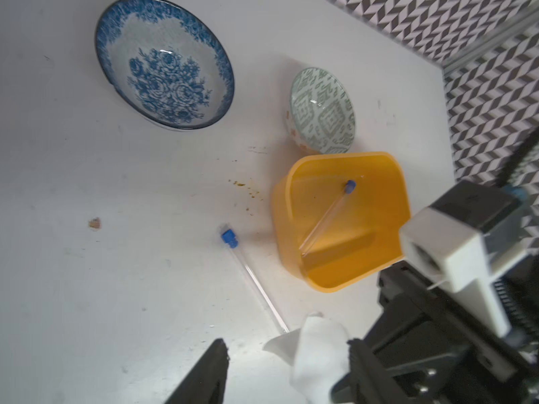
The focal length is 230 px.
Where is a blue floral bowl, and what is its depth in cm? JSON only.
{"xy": [164, 61], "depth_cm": 25.4}
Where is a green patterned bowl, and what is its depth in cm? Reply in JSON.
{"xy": [319, 118], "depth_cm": 37.1}
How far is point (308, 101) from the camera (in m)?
0.357
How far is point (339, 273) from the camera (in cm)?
34.6
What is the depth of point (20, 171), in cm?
20.4
